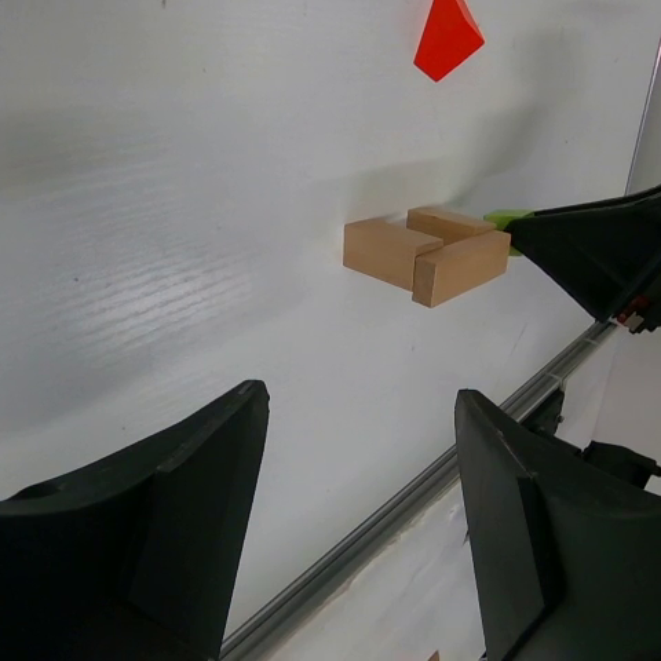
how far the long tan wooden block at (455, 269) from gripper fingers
146 mm
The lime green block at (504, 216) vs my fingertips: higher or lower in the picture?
higher
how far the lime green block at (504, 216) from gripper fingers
217 mm
